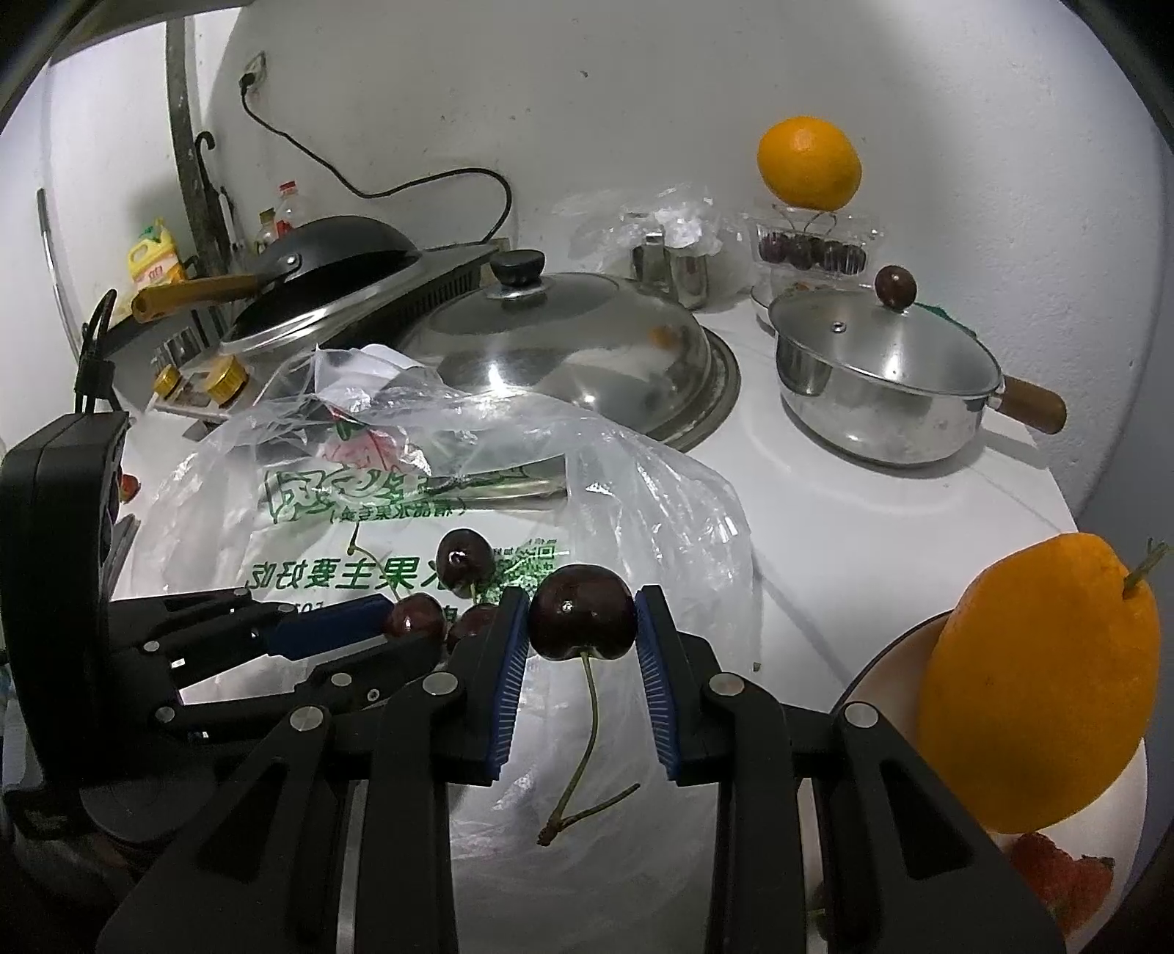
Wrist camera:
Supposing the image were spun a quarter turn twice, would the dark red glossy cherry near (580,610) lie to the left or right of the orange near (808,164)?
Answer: right
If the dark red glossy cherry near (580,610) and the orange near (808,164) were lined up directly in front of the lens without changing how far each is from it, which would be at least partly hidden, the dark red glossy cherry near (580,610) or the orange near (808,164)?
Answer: the orange
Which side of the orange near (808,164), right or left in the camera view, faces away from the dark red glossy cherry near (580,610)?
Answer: right
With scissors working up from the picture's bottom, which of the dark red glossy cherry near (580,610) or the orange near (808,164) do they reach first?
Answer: the dark red glossy cherry
